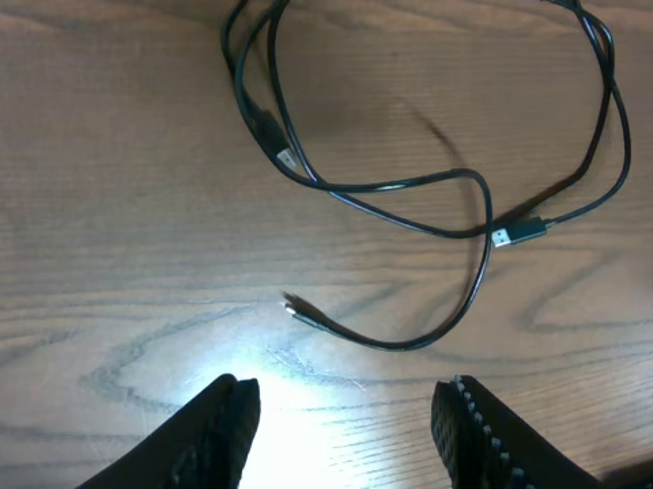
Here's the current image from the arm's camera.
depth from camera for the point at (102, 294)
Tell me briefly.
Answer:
Approximately 27.9 centimetres.
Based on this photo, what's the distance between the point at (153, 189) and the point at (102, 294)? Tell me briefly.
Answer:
Around 7.2 centimetres, point to point.
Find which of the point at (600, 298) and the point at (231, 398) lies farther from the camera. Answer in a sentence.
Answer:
The point at (600, 298) sits farther back.
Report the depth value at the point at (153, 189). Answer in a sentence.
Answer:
The point at (153, 189) sits about 28.2 centimetres away.
